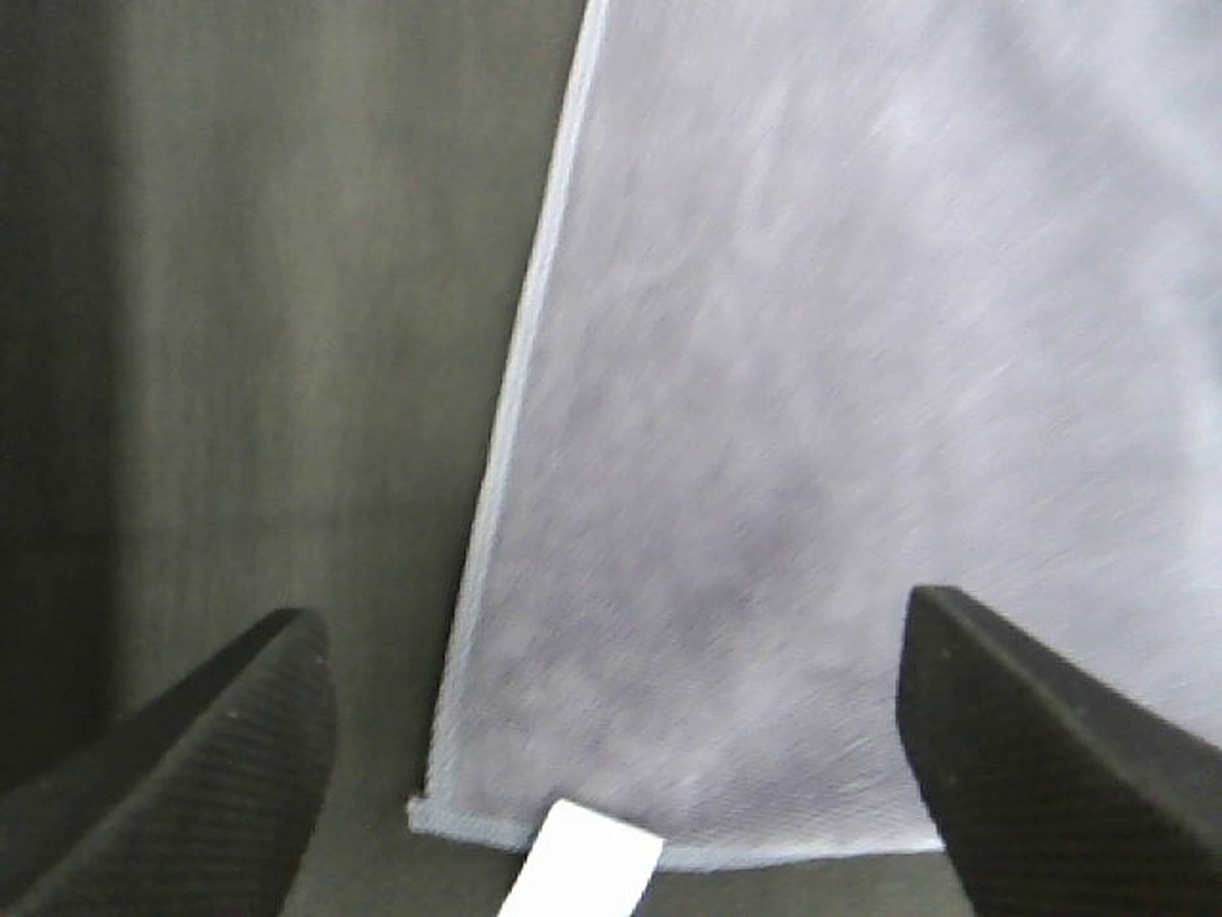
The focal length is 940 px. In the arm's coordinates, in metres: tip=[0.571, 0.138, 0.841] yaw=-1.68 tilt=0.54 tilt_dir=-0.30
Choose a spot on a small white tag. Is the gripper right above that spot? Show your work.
Small white tag: at (592, 864)
Spot straight below the gripper: (545, 621)
Gap right in the picture ~ 0.012 m
Gap up in the picture ~ -0.054 m
Picture right, in the arm's axes = (cos(yaw), sin(yaw)) = (cos(-1.68), sin(-1.68)) = (-0.109, -0.994)
Picture up, in the arm's axes = (-sin(yaw), cos(yaw)) = (0.994, -0.109)
Move = gap right * picture right + gap up * picture up = 0.012 * (-0.109, -0.994) + (-0.054) * (0.994, -0.109) = (-0.055, -0.006) m
Target = tip + move = (0.571, 0.138) + (-0.055, -0.006) = (0.516, 0.132) m
Length of the move = sqrt((-0.055)**2 + (-0.006)**2) = 0.055 m
Lined up (within 0.02 m)? 0.055 >= 0.02, so no
